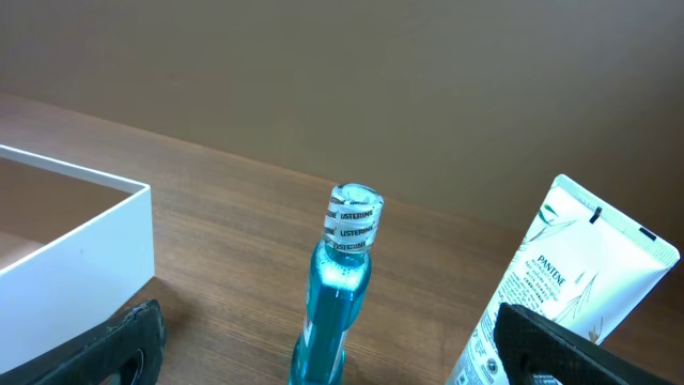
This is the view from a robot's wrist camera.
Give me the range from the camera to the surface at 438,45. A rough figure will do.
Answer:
I'd say 51 centimeters.
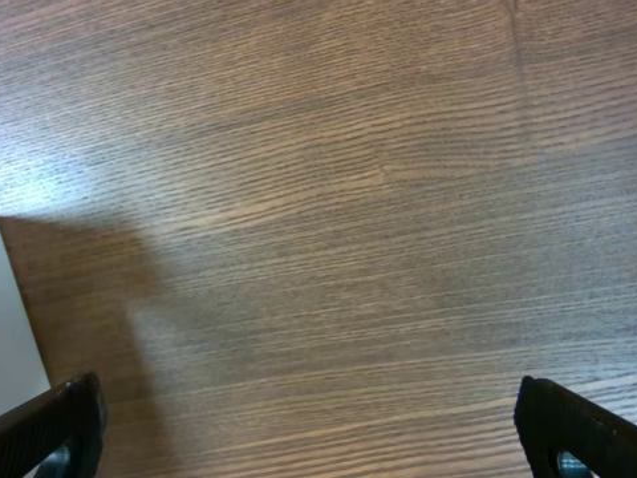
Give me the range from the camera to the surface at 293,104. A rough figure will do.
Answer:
I'd say 22 centimeters.
